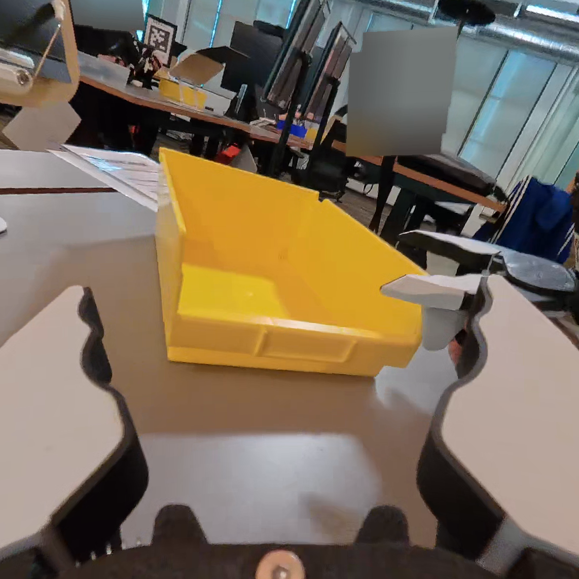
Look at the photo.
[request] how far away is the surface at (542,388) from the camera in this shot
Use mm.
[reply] 81 millimeters.
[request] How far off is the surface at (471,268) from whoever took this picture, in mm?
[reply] 372 millimeters.
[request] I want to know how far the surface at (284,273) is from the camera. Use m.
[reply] 0.516 meters.
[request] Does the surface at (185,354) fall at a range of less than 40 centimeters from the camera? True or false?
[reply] True.
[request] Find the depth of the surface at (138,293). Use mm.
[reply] 370 millimeters.
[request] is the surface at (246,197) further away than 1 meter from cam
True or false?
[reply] False.
